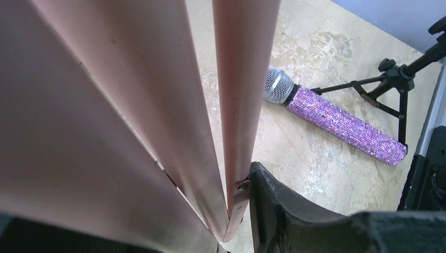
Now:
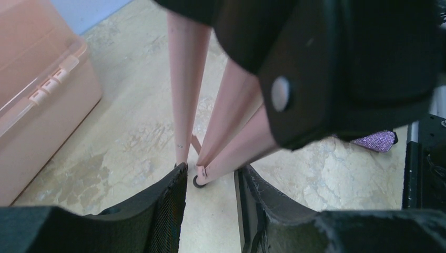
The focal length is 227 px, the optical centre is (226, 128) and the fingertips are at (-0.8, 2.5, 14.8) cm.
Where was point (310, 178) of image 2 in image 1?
[309, 183]
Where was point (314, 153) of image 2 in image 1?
[318, 155]
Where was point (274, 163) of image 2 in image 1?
[274, 161]
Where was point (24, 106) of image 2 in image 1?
out of view
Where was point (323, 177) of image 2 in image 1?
[322, 183]
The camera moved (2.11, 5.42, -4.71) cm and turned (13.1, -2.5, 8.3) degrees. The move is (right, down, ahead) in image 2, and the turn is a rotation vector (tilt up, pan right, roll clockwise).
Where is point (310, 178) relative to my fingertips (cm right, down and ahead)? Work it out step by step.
Match in image 1: (309, 183)
Lens distortion: small
Without the rotation = (309, 183) rotated by (-13.1, 2.5, -8.3) degrees = (340, 229)
Disparity in y = 229 − 178 = 51 px
Pixels from centre = 229 − 128 = 101 px
Depth = (focal length × move down − pixels from centre × move ahead) ÷ disparity = (227 × 5.42 − 101 × (-4.71)) ÷ 51 = (1230.34 − (-475.71)) ÷ 51 = 1706.05 ÷ 51 = 33.5 cm
Right of the camera = (x − centre x) × depth ÷ focal length = (310 − 226) × 33.5 ÷ 227 = 12.4 cm
Down from the camera = (y − centre y) × depth ÷ focal length = (178 − 128) × 33.5 ÷ 227 = 7.4 cm
From the fingertips = (right, down, depth) − fingertips = (12.4, 7.4, 33.5) − (-0.8, 2.5, 14.8) = (13.2, 4.9, 18.7) cm
Would closing now pinch that exact spot? no
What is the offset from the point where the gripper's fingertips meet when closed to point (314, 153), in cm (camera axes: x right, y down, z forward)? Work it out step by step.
Match in image 1: (318, 155)
Lens distortion: small
Without the rotation = (318, 155) rotated by (-13.1, 2.5, -8.3) degrees = (342, 195)
Disparity in y = 195 − 153 = 42 px
Pixels from centre = 195 − 128 = 67 px
Depth = (focal length × move down − pixels from centre × move ahead) ÷ disparity = (227 × 5.42 − 67 × (-4.71)) ÷ 42 = (1230.34 − (-315.57)) ÷ 42 = 1545.91 ÷ 42 = 36.8 cm
Right of the camera = (x − centre x) × depth ÷ focal length = (314 − 226) × 36.8 ÷ 227 = 14.3 cm
Down from the camera = (y − centre y) × depth ÷ focal length = (153 − 128) × 36.8 ÷ 227 = 4.1 cm
From the fingertips = (right, down, depth) − fingertips = (14.3, 4.1, 36.8) − (-0.8, 2.5, 14.8) = (15.1, 1.6, 22.0) cm
Would closing now pinch that exact spot? no
